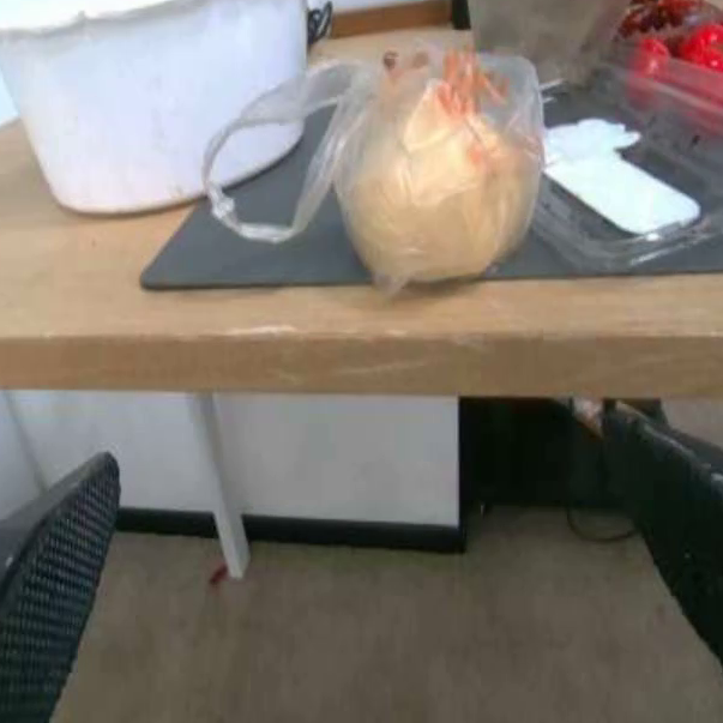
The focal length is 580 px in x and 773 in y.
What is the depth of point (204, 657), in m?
0.99
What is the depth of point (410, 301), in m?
0.24
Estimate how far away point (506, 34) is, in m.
0.39
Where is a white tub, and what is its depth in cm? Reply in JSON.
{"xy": [126, 78], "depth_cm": 32.3}
